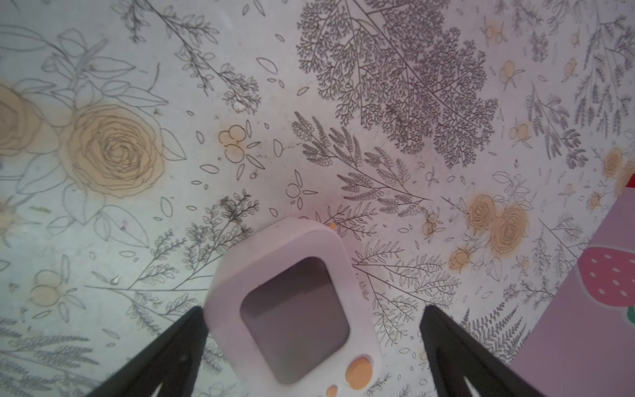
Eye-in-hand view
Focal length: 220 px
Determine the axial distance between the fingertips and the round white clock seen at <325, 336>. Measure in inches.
0.3 inches

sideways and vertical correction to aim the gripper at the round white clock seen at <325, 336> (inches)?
right by 0.2 inches, then down by 0.8 inches

